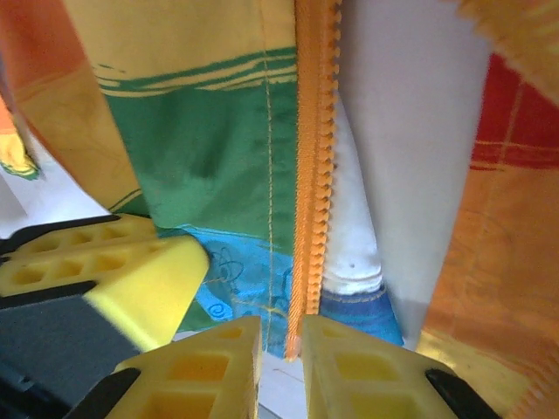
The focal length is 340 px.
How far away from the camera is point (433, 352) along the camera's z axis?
0.353 ft

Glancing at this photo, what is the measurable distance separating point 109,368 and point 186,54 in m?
0.099

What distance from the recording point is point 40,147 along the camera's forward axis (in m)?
0.292

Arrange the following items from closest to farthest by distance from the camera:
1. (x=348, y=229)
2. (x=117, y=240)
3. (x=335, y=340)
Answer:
(x=335, y=340)
(x=348, y=229)
(x=117, y=240)

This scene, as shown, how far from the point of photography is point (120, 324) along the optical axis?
0.337ft

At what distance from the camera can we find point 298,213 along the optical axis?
95 mm

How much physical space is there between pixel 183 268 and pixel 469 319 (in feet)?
0.290

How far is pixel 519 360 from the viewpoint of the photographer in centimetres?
8.8

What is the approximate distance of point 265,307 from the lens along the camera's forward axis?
0.391ft

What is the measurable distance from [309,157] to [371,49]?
0.092 ft

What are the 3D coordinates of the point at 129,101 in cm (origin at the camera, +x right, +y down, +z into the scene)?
(-4.0, -2.9, 9.2)

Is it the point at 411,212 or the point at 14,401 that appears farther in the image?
the point at 14,401

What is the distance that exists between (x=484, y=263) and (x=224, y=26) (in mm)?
82

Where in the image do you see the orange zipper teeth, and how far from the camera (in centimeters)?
(312,175), 8.9 centimeters

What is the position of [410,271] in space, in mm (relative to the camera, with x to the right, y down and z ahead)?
(39, 18, 100)

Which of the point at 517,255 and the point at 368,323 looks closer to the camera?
the point at 517,255

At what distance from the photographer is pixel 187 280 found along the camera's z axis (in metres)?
0.118

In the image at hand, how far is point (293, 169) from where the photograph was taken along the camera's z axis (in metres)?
0.089
